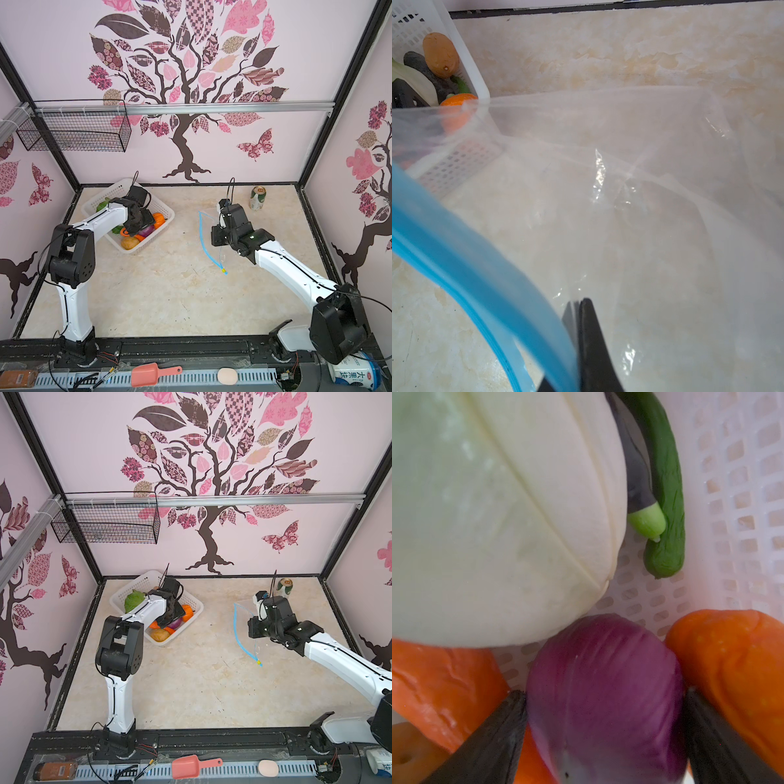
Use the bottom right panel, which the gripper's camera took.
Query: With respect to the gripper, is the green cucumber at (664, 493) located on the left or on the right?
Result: Going by the photo, right.
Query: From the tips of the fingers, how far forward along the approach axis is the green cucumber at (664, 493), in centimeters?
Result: About 6.1cm, forward only.
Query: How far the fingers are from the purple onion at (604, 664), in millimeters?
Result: The gap is 29mm.
